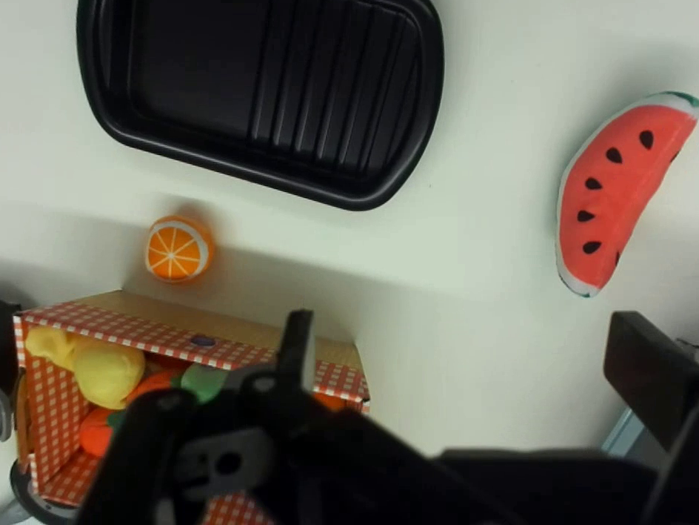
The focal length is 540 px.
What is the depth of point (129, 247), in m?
0.472
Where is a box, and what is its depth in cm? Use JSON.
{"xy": [158, 327], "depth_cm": 41.8}
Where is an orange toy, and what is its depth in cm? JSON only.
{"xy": [178, 256], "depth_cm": 42.0}
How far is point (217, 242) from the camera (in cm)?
45.6
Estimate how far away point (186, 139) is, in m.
0.412
